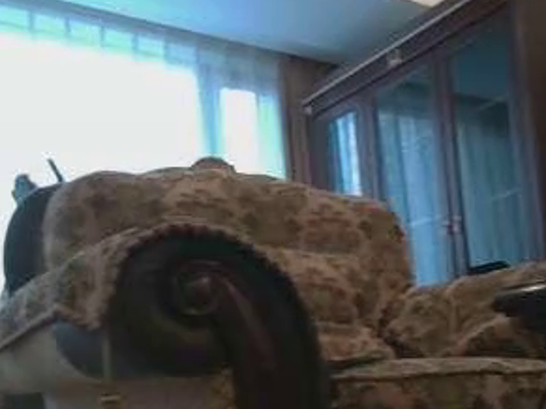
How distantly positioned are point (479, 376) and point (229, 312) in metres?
0.455

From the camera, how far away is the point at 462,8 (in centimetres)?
334.1

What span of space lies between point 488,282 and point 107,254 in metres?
1.027

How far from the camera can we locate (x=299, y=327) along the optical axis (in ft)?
3.509

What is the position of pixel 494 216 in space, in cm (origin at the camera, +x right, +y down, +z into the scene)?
(95.3, 5.3, 313.4)

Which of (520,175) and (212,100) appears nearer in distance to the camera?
(520,175)

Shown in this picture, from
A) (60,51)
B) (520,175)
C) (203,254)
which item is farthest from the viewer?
(60,51)

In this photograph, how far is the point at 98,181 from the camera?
167.5 cm

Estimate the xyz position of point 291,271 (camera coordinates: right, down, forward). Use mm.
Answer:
(45, 156, 1705)

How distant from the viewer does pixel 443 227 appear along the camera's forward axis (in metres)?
3.330

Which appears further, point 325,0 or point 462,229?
point 325,0

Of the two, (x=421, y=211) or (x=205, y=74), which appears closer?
(x=421, y=211)

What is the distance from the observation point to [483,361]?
124.4cm

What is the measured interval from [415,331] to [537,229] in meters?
1.325

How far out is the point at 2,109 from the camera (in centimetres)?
363.1

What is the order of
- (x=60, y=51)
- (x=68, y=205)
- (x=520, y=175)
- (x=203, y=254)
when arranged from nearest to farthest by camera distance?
(x=203, y=254) → (x=68, y=205) → (x=520, y=175) → (x=60, y=51)

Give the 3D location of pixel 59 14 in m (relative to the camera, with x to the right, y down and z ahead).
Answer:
(-1.060, -0.936, 3.893)

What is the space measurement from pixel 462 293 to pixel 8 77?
106.79 inches

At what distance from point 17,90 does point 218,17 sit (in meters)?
1.101

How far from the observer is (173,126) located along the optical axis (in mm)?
4089

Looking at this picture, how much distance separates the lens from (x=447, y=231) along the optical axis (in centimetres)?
330.9

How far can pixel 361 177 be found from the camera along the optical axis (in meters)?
3.898

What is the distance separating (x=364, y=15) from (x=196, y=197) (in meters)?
2.557
